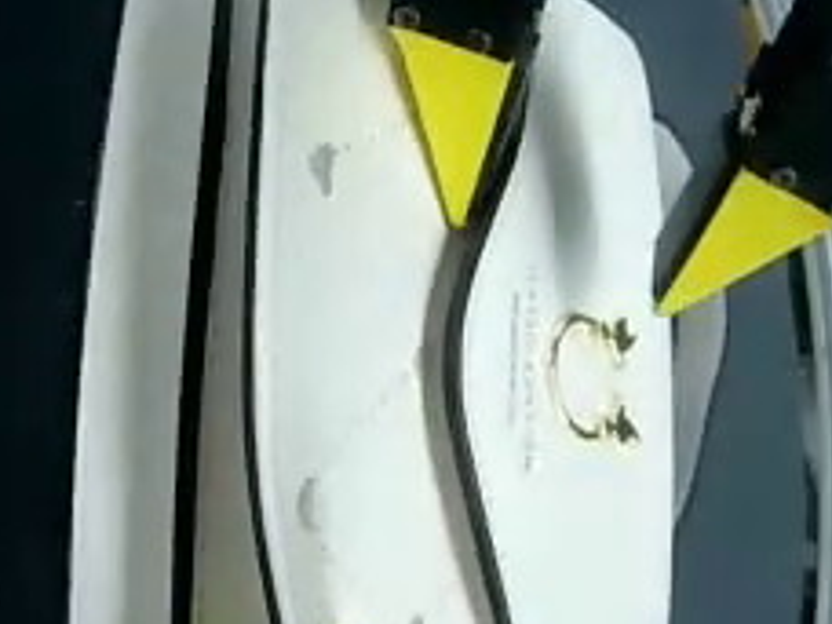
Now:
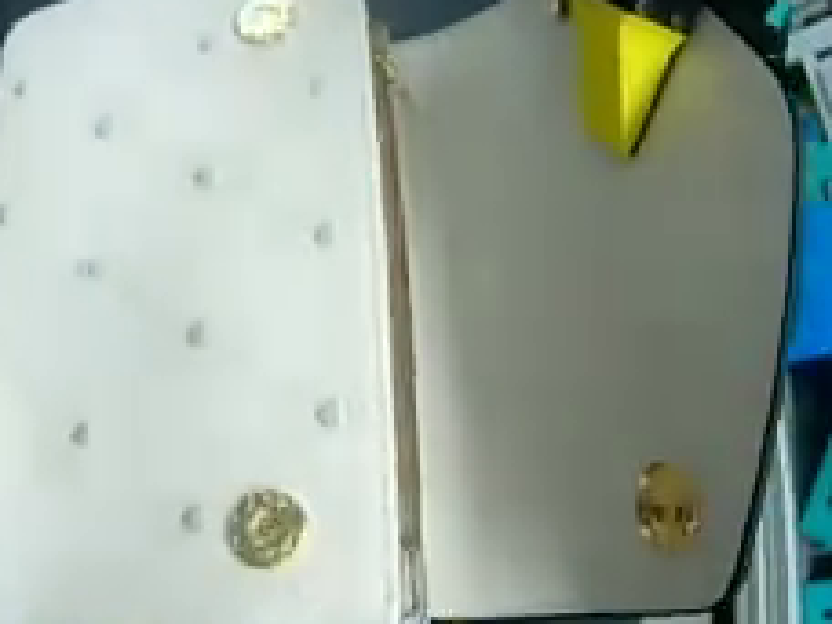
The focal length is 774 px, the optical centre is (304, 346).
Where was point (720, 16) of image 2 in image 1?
moved
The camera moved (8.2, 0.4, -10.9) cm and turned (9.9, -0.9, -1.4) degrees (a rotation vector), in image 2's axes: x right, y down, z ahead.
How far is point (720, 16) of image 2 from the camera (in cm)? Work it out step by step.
In image 1: it moved, so can't triangulate
Estimated depth ≈ 14.8 cm
